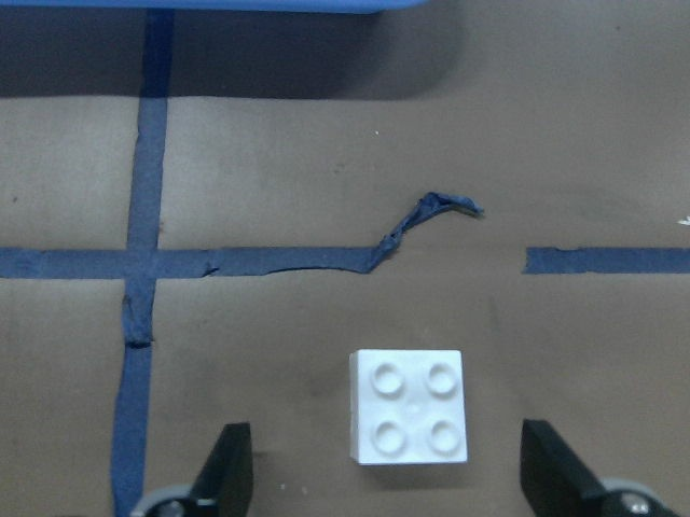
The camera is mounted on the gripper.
Query: I want to know the distance between the gripper fingertips and the block seen at (405, 392). Roughly is fine.
Result: Around 0.02 m.
